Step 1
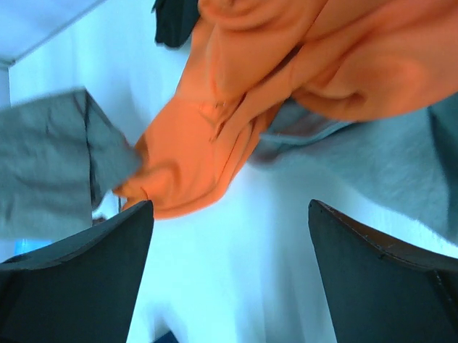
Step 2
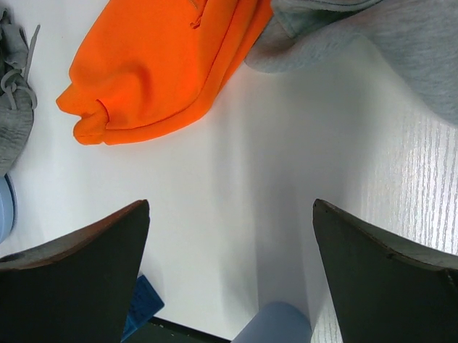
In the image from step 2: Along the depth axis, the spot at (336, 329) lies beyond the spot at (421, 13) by 13.4 centimetres.
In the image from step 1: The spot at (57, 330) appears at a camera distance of 7.2 centimetres.
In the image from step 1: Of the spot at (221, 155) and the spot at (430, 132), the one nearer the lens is the spot at (430, 132).
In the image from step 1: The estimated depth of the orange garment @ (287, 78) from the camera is 24.5 centimetres.
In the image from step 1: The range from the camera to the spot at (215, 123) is 38.8 centimetres.
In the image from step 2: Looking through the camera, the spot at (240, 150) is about 30.5 centimetres away.
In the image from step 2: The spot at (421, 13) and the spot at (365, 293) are 15.1 centimetres apart.
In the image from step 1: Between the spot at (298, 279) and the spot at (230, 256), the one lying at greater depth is the spot at (230, 256).
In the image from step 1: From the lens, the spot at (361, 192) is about 28.3 centimetres away.
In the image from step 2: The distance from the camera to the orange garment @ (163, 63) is 32.7 centimetres.
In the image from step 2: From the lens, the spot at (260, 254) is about 31.2 centimetres away.
